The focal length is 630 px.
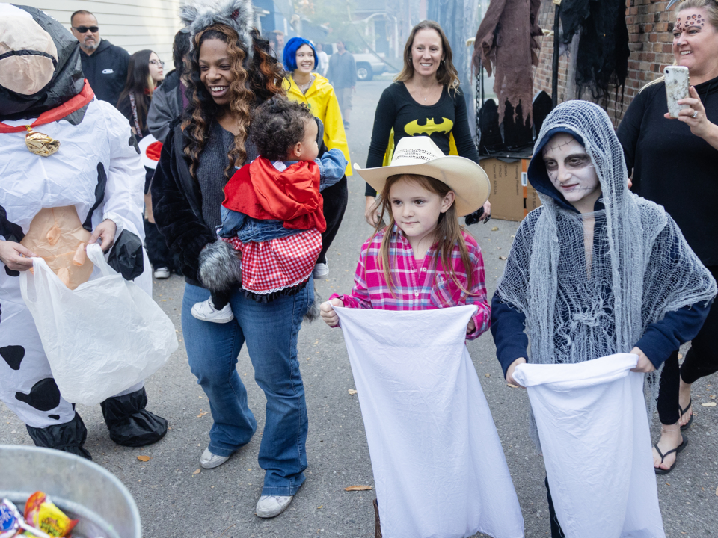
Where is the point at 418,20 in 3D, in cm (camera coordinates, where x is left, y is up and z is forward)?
(-112, 467, 1188)

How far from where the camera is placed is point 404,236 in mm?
2330

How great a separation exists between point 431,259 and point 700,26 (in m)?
1.50

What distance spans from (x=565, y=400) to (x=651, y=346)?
0.32 meters

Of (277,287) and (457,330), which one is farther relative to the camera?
(277,287)

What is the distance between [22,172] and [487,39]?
561 centimetres

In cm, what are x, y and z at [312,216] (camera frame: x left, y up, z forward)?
(19, 21, 253)

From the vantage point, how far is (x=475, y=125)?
962 cm

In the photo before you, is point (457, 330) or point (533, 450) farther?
point (533, 450)

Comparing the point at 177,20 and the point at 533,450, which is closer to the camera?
the point at 533,450

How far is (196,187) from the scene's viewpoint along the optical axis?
2655 millimetres

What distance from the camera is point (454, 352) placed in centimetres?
207

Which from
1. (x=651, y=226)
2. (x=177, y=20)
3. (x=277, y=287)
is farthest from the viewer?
(x=177, y=20)

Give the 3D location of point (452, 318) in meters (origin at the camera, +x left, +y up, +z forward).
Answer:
(-0.30, -0.16, 2.07)

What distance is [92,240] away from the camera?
9.46 feet

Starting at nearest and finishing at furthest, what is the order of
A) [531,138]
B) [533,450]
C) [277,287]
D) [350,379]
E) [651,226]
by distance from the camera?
1. [651,226]
2. [277,287]
3. [533,450]
4. [350,379]
5. [531,138]

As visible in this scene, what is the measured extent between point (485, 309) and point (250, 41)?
1432mm

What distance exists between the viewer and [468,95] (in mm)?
10096

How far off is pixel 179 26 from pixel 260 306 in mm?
12139

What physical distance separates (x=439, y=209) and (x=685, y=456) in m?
1.94

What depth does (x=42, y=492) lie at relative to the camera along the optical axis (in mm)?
1466

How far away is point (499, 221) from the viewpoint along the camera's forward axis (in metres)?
7.64

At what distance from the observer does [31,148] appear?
2.69m
